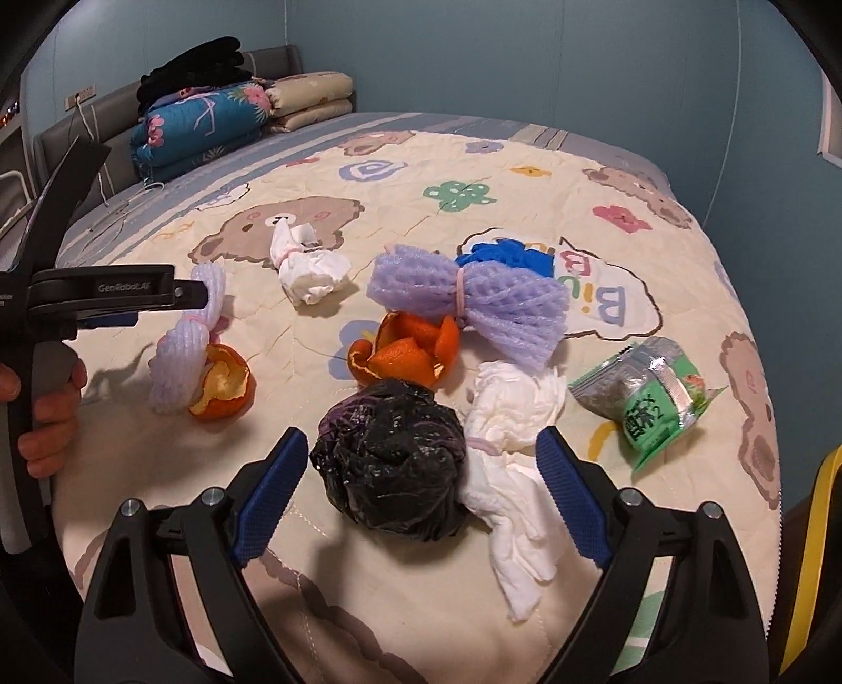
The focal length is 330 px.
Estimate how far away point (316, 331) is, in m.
0.237
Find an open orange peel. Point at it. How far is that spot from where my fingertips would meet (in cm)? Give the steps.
Where the fingertips would meet: pixel (426, 430), depth: about 12.9 cm
Open orange peel: pixel (406, 353), depth: about 18.4 cm
Ahead = object depth - fingertip depth = 18.4 - 12.9 = 5.5 cm
Right of the fingertips: about -1.1 cm
Down from the fingertips: about -3.0 cm
Total distance = sqrt(ahead^2 + right^2 + down^2) = sqrt(5.5^2 + (-1.1)^2 + (-3.0)^2) = 6.4 cm
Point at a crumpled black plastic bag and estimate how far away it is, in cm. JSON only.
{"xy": [392, 458], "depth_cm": 9.9}
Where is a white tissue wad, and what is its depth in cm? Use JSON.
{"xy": [505, 432], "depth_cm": 15.0}
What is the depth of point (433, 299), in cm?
19.6
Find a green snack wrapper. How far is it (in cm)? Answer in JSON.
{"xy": [653, 400], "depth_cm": 13.8}
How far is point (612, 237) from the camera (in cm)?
32.1
